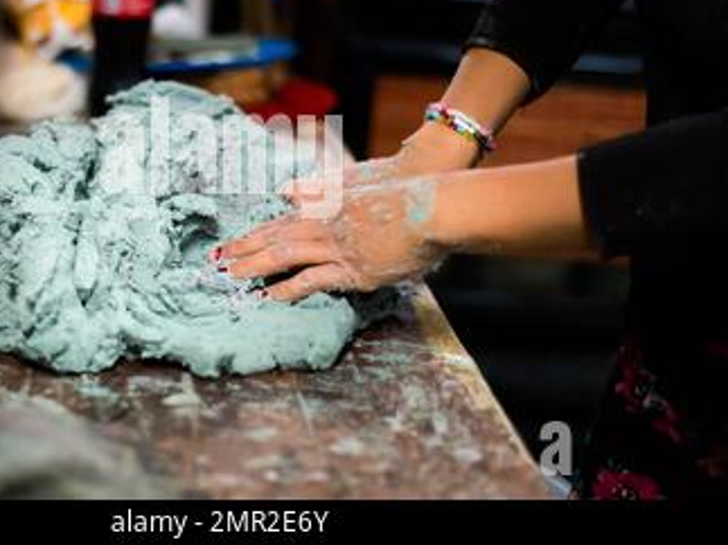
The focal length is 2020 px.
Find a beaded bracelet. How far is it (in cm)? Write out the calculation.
Location: (463, 127)
Endpoints: (429, 106), (494, 147)
Size in the image = sqrt((494 - 429)**2 + (147 - 106)**2) = 77 px
Physical size ~ 7.0 cm
Depth = focal length * physical size / size in the image = 2020 * 7.0 / 77 = 183.6 cm
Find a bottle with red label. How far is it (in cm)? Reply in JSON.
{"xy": [122, 1], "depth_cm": 240.5}
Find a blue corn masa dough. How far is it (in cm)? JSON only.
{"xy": [129, 244], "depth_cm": 166.0}
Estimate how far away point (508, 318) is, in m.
3.225
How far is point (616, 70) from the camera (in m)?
3.068
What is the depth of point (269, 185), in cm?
182.4
